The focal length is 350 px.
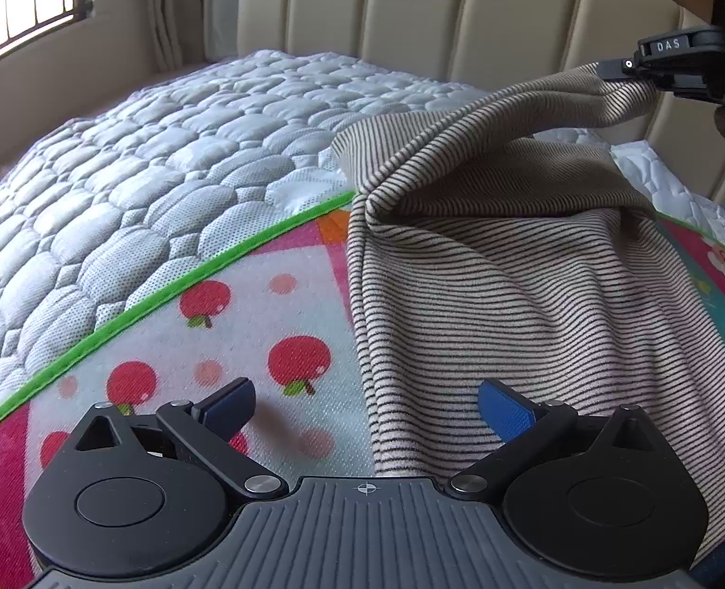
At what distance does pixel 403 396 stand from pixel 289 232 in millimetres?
133

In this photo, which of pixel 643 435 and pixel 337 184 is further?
pixel 337 184

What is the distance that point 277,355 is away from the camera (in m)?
0.162

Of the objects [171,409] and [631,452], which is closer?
[631,452]

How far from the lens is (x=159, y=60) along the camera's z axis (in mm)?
1043

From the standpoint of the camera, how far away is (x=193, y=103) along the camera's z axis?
0.412 meters

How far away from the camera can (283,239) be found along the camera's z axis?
8.53 inches

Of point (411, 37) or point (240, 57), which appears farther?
point (240, 57)

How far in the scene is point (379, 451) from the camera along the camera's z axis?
0.129 meters

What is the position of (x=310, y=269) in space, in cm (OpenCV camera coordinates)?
(-3.0, -1.4, 19.9)

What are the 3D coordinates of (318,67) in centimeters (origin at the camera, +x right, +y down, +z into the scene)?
(-8.0, -40.9, 53.5)

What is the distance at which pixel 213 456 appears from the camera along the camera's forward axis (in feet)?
0.226

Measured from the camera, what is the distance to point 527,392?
0.147m

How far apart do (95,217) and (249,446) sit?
24.4 cm

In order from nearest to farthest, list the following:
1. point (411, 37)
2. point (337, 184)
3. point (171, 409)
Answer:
point (171, 409) < point (337, 184) < point (411, 37)

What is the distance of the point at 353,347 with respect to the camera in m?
0.168

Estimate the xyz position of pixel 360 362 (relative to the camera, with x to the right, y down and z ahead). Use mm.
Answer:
(-1, 30, 153)

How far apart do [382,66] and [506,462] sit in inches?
27.40

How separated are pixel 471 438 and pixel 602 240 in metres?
0.162

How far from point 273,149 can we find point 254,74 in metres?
0.328

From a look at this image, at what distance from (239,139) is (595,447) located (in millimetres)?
376

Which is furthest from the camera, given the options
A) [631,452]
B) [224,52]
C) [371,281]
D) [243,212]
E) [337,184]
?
[224,52]

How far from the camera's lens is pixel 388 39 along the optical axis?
0.531 metres
